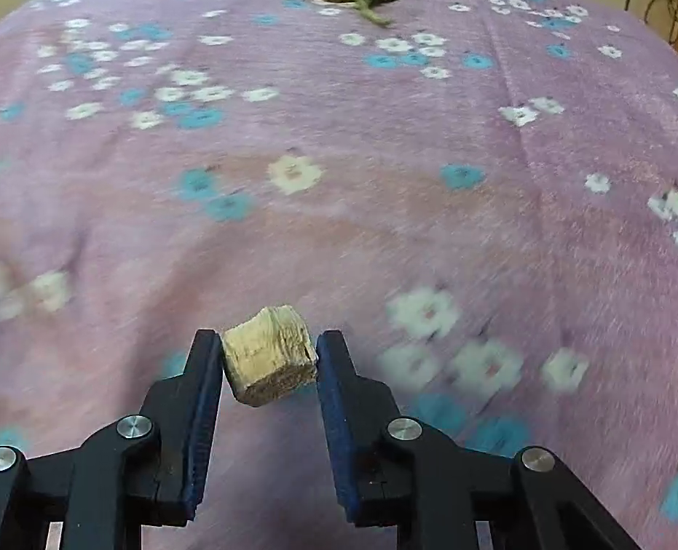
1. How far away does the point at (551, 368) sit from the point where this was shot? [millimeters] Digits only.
165
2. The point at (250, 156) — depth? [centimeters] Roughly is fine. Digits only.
23
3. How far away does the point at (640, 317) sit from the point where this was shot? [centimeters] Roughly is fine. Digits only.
18
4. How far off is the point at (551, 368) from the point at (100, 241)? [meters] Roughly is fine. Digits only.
0.21
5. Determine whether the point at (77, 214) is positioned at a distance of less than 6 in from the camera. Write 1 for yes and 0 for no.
0
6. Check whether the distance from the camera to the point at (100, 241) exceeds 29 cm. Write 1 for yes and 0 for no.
0
